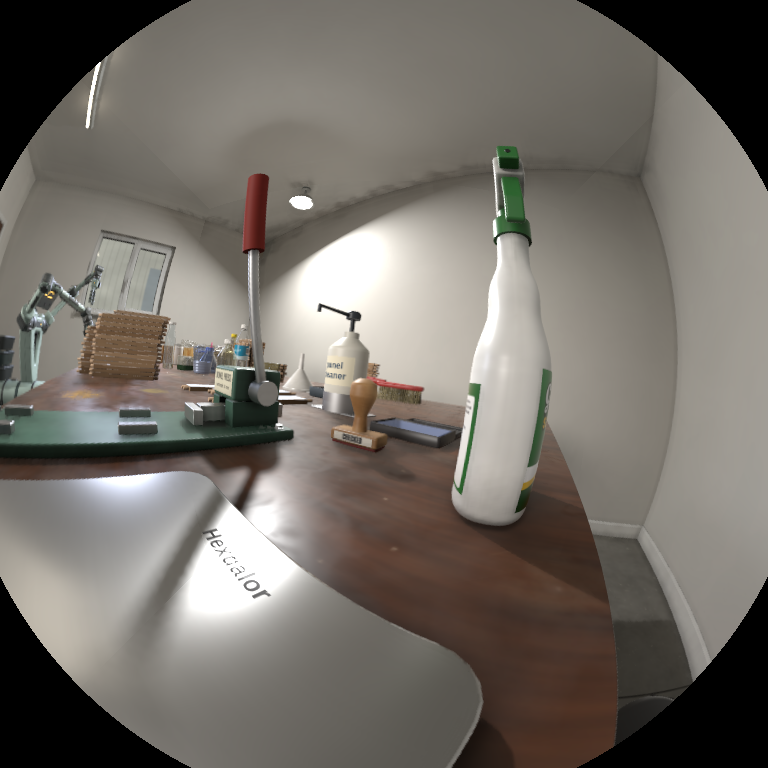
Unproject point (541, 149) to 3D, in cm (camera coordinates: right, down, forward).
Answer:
(117.5, -175.0, 109.7)

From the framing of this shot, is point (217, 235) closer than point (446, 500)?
No

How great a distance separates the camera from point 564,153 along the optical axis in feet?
3.39

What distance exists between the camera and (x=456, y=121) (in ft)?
3.56

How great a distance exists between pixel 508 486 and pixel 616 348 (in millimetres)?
1722

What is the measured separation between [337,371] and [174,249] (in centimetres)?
359.3

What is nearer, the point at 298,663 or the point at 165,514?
the point at 298,663

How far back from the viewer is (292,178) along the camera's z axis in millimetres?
1873

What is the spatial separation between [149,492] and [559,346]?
1783mm

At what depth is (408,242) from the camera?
1.97m

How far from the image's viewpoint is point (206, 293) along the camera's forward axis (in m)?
2.74

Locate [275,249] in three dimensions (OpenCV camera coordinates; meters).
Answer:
(-1.550, -1.921, 3.133)

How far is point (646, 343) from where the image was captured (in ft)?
3.30

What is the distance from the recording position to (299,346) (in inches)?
104.60

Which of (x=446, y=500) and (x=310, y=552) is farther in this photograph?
(x=446, y=500)

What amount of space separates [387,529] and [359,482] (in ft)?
0.21

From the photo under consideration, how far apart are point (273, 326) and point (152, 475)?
3231 mm

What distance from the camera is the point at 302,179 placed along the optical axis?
74.90 inches

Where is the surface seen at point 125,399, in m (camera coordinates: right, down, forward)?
(-0.427, 0.026, 0.275)

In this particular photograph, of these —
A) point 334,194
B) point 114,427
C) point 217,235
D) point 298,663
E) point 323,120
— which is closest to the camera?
point 298,663

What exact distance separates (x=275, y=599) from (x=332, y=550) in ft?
0.18

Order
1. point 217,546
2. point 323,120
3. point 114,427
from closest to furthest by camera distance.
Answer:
point 217,546 → point 114,427 → point 323,120

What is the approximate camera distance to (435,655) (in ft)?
0.12
